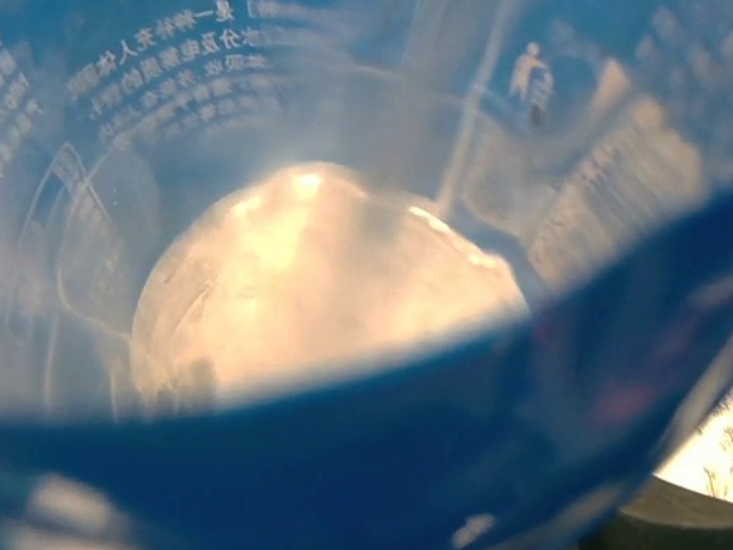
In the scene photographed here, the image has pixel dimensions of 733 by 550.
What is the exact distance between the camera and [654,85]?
377mm

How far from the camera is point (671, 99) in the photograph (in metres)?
0.376

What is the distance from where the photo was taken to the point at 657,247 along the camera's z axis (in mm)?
356

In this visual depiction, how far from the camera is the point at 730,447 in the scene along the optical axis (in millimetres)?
230

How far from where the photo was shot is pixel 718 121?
1.218ft

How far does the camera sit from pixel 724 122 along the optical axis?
1.215ft

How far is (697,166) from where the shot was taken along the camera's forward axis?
0.371m

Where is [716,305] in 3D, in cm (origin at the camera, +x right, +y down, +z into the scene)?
(19.1, 1.7, 34.0)

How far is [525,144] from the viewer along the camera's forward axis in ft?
1.260

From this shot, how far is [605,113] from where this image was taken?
0.382 m

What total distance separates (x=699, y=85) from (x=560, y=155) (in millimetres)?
89

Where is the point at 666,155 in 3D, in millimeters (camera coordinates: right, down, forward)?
(180, -71, 375)

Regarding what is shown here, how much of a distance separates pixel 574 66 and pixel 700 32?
0.072 metres

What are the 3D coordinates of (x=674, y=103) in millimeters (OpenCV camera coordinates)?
(185, -102, 376)
